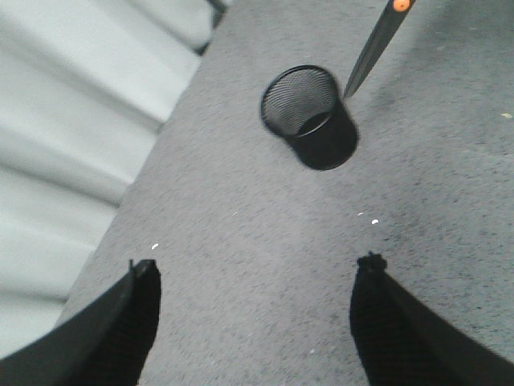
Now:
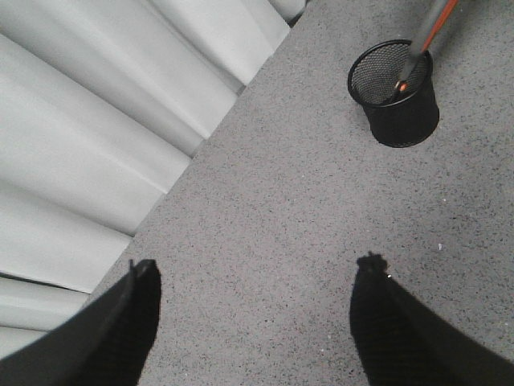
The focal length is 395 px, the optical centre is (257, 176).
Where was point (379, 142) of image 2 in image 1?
[304, 168]
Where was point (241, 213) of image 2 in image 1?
[177, 262]
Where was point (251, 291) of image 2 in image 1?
[199, 348]
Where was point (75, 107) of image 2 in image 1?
out of view
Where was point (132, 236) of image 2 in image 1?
[64, 301]
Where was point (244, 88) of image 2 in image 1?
[162, 125]
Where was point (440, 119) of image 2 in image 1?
[358, 138]
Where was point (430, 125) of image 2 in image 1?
[350, 145]
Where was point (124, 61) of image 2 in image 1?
[15, 125]
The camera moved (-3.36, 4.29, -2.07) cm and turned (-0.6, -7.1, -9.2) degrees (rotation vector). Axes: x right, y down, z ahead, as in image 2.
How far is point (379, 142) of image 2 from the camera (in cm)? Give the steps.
In image 1: (304, 168)
Lens distortion: small
With the camera's turn undone = (304, 168) rotated by (0.6, 7.1, 9.2) degrees = (355, 175)
Parallax in y = 175 - 142 = 33 px
Pixels from centre = 175 - 176 = -1 px
Depth = (focal length × move down - pixels from centre × move ahead) / parallax = (395 × 4.29 - (-1) × (-2.07)) / 33 = (1694.55 - 2.07) / 33 = 1692.48 / 33 = 51.3 cm
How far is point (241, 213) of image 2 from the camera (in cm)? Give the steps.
In image 1: (177, 262)
Lens distortion: small
With the camera's turn undone = (177, 262) rotated by (0.6, 7.1, 9.2) degrees = (215, 246)
Parallax in y = 246 - 213 = 33 px
Pixels from centre = 246 - 176 = 70 px
Depth = (focal length × move down - pixels from centre × move ahead) / parallax = (395 × 4.29 - 70 × (-2.07)) / 33 = (1694.55 - (-144.9)) / 33 = 1839.45 / 33 = 55.7 cm
